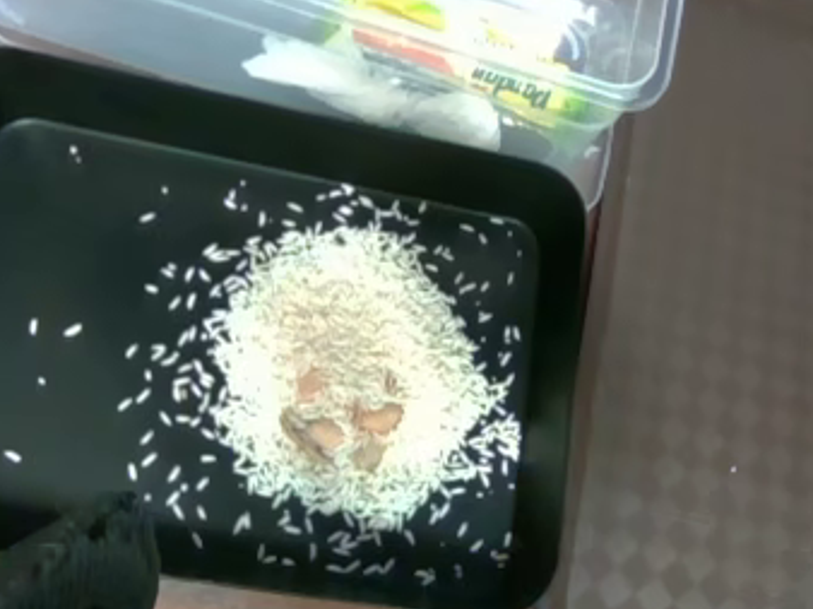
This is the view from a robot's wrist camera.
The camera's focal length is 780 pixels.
I'm aiming for the black tray at column 54, row 145: left or right from here?
left
In the direction the gripper is pointing, how far off is the black tray at column 54, row 145?
about 10.1 inches
